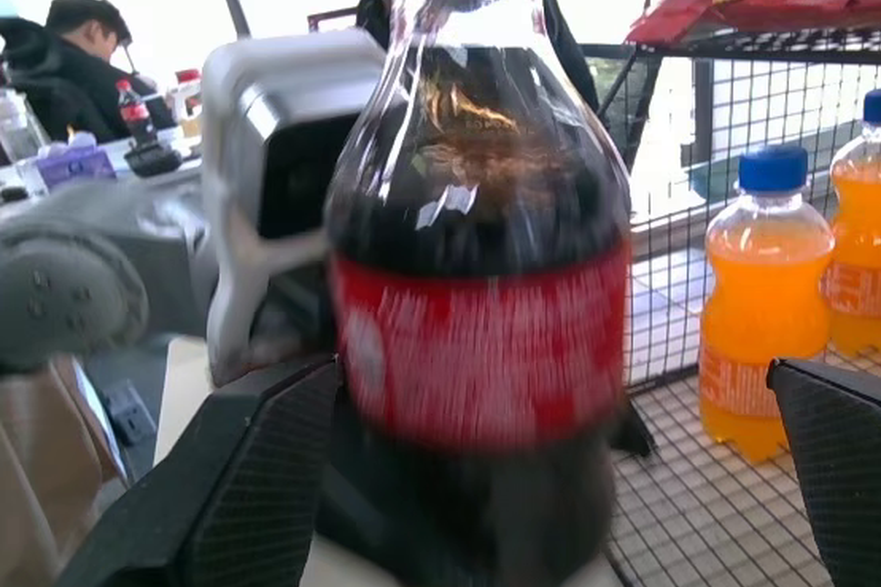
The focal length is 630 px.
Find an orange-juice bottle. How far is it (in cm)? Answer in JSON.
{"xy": [768, 242], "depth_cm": 28.7}
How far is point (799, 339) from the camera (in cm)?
30.1
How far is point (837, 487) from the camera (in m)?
0.08
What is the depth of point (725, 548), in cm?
29.0
